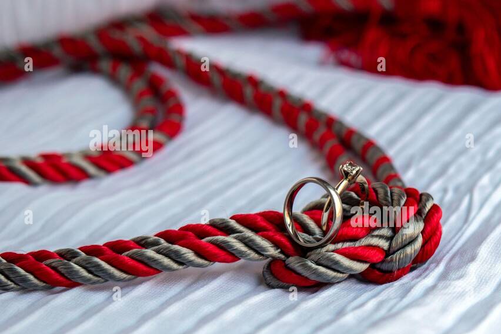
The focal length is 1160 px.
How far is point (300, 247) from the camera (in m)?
0.358
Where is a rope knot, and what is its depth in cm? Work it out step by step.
Location: (364, 240)
Edge pixels: (263, 273), (440, 212)
Apparent size = √((440 − 263)² + (273 − 212)²) = 187 px
Real size ≈ 5.8 cm
Distance = focal length × real size ÷ apparent size = 1160 × 5.8 ÷ 187 = 36.0 cm
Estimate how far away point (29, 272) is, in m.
0.358
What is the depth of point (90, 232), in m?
0.401
